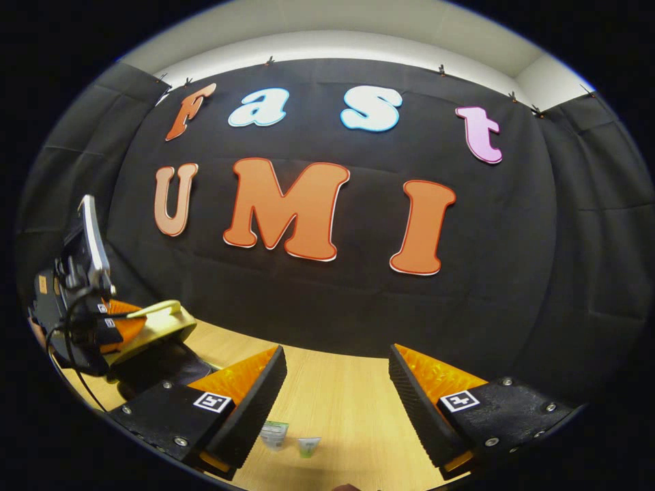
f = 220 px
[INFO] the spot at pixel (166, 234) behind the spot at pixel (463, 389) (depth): 57.5 cm
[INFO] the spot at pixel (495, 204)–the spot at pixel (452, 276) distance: 28.9 cm
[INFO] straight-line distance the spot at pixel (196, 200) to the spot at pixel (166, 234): 19.7 cm
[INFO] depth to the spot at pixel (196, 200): 60.4 cm
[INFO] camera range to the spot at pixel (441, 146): 52.5 cm
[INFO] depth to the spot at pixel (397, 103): 52.6 cm
